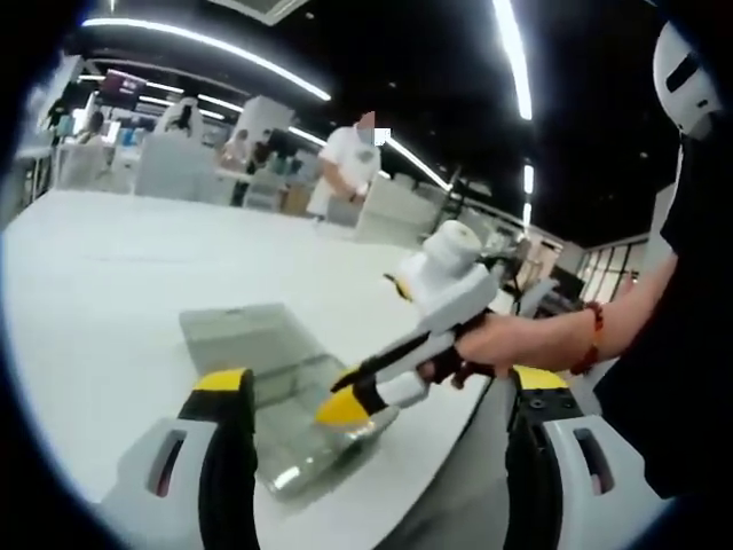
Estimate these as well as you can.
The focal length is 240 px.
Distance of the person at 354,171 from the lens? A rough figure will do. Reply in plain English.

The estimated depth of the person at 354,171 from the camera is 1528mm.

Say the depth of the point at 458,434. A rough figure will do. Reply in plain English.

The point at 458,434 appears at a camera distance of 267mm.

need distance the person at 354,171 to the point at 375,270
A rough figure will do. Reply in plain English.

The point at 375,270 lies at a distance from the person at 354,171 of about 923mm.

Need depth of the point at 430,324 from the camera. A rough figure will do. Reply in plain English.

By my estimate, the point at 430,324 is 180mm from the camera.

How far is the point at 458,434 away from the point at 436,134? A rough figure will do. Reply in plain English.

Measured point to point, the point at 458,434 and the point at 436,134 are 4556mm apart.

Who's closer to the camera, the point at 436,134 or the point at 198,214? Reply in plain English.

When the point at 436,134 and the point at 198,214 are compared by distance to the camera, the closer is the point at 198,214.

